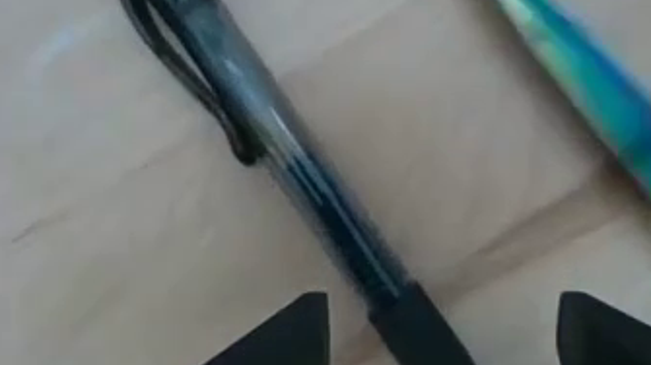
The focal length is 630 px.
1. What's the z-distance of the surface at (92, 350) from the camera, in centimetres? Reply in plain English.
It's roughly 11.3 cm from the lens.
2. Work out how far the surface at (304, 327) is from the black pen at (317, 218). Report lengths in centimetres. Reply in plain English.
roughly 2.4 cm
3. What's the depth of the black pen at (317, 218) in this frame, in centimetres? Reply in plain English.
I'd say 11.0 cm.
4. Let me know the depth of the surface at (251, 45). Report lengths in centimetres. Reply in plain English.
Depth: 11.4 cm.
5. Can you tell how much farther the camera is from the surface at (218, 280) than from the surface at (304, 327), in centimetres? Reply in plain English.
It's 2.4 cm deeper.
6. Distance of the surface at (405, 115) from the lens, in centimetres? Reply in plain English.
Roughly 11.5 cm.
7. What distance separates the surface at (593, 107) from the camera, in centimetres? Reply in plain English.
Its depth is about 11.1 cm.
8. Check: the surface at (189, 298) nearer than 9 cm to camera? Answer yes or no.
No
